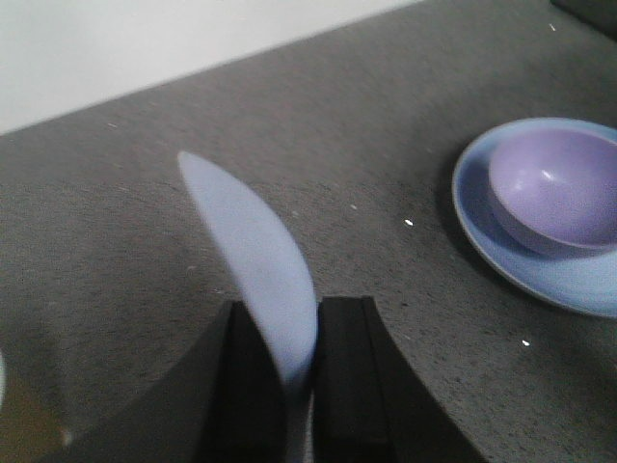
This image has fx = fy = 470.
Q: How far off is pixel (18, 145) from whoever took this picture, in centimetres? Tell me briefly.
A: The estimated depth of pixel (18, 145) from the camera is 52.3 cm.
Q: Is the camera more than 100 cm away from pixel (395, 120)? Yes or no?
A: no
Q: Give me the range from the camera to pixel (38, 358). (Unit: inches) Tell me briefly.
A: The range from the camera to pixel (38, 358) is 14.9 in.
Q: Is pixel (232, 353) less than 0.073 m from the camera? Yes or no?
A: no
